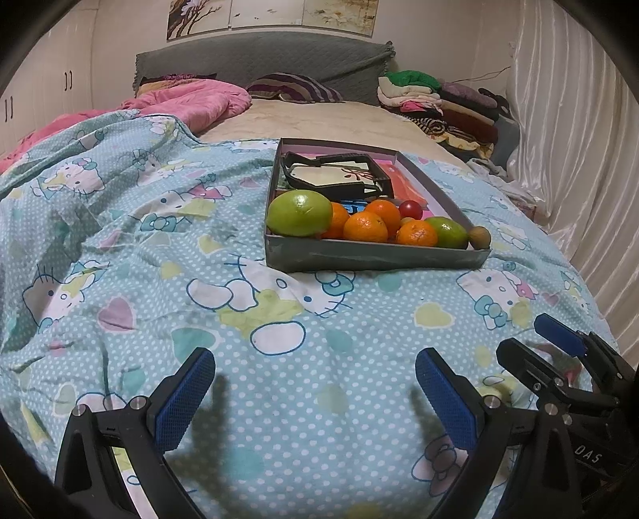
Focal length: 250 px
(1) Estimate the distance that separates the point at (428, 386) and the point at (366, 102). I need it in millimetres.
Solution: 2108 mm.
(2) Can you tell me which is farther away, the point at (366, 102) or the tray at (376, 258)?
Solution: The point at (366, 102).
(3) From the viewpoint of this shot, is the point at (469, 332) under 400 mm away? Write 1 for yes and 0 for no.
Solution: 1
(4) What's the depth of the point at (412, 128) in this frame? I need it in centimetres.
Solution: 90.5 cm.
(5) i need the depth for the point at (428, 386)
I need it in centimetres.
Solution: 9.6 cm.
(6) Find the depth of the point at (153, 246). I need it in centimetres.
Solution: 18.1 cm.
